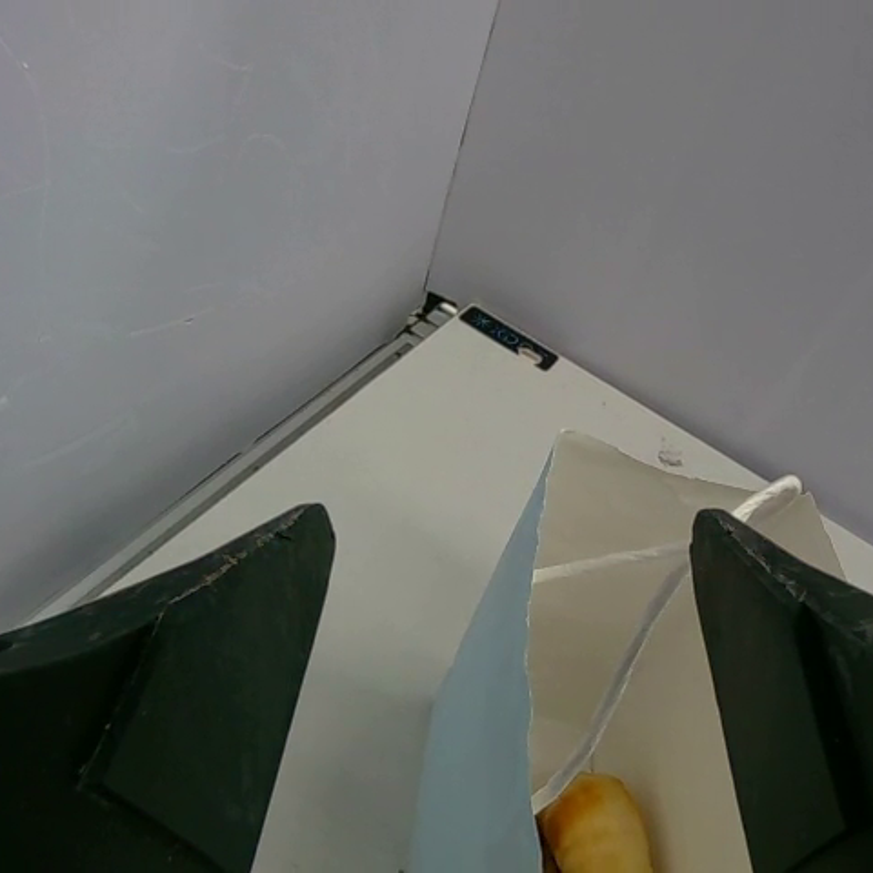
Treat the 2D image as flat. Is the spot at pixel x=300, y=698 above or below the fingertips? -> below
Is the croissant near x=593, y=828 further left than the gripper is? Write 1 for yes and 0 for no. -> 0
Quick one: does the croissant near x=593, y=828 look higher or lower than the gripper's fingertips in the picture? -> lower
